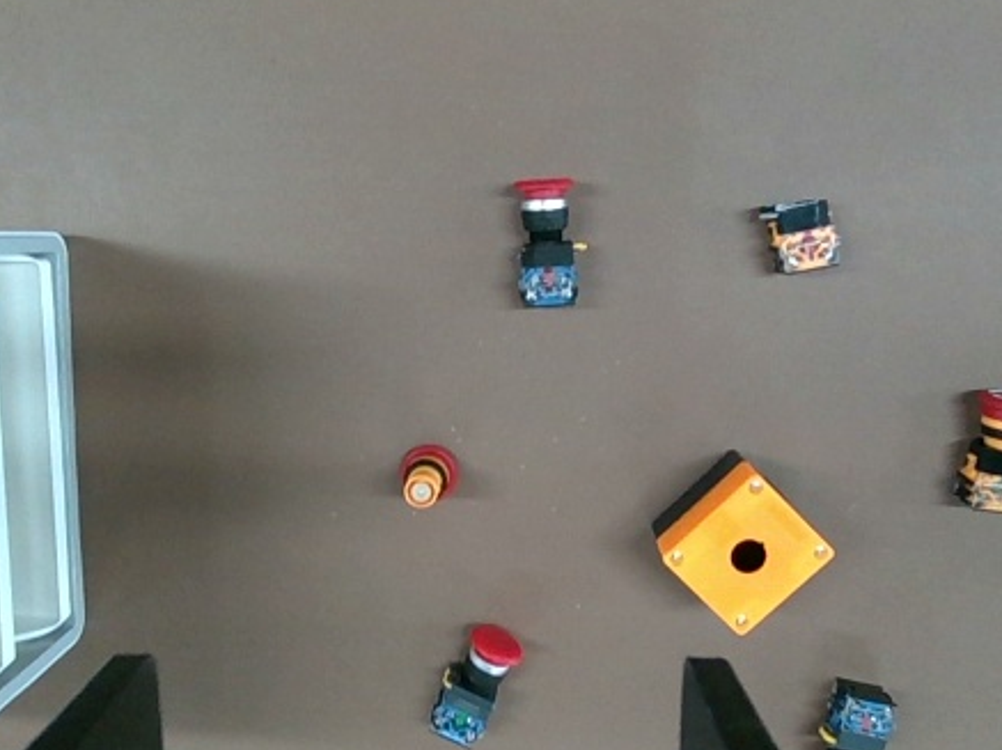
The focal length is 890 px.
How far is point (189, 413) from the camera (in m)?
0.60
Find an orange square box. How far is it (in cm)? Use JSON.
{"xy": [734, 540], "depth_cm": 53.4}
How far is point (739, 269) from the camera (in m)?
0.57
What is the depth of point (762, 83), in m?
0.55
